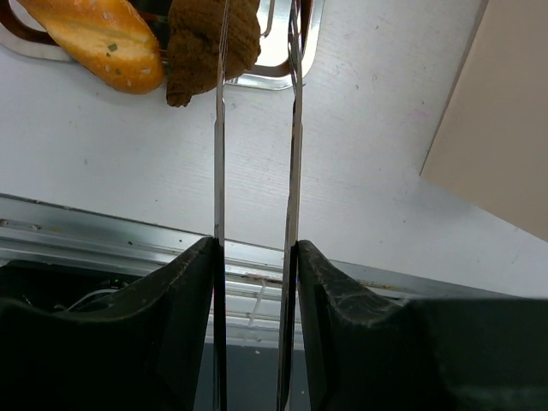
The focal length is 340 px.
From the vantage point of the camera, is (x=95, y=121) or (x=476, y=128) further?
(x=476, y=128)

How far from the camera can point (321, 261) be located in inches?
4.39

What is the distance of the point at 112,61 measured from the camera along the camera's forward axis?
235mm

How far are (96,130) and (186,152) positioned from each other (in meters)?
0.078

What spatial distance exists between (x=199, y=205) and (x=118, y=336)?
298 mm

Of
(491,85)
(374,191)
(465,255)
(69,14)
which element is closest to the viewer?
(69,14)

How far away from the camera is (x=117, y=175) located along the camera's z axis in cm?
30.8

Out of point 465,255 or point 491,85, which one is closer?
point 491,85

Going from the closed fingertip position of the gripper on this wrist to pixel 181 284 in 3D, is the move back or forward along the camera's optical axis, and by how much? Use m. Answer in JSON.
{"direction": "back", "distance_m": 0.056}

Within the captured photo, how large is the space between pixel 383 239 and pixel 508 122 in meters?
0.178

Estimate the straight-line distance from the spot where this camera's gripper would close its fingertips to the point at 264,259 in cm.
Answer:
24.0

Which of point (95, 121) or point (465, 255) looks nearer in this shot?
point (95, 121)

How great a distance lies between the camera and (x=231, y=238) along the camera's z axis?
362 mm

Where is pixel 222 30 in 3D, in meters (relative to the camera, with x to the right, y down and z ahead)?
(-0.031, -0.122, 0.229)

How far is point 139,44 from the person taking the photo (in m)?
0.239

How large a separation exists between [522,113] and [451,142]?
0.072 m

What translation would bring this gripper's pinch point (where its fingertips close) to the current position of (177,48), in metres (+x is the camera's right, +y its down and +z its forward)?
(-0.060, -0.133, 0.092)

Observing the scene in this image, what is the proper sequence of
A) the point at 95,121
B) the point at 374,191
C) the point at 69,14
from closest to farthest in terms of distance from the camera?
the point at 69,14 < the point at 95,121 < the point at 374,191

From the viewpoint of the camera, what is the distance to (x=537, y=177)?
0.273 metres

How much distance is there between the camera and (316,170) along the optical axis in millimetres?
356

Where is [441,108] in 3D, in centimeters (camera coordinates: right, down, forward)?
(18.9, -11.0, 36.3)

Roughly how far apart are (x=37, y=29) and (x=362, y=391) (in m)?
0.321

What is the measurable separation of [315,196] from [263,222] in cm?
6.3

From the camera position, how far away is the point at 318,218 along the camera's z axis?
37.9cm

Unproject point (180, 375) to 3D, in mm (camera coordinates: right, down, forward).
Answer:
(-19, 36, 73)

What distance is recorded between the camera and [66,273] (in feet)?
1.084

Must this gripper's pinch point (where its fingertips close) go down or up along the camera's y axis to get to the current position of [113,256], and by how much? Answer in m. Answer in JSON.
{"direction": "down", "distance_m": 0.032}
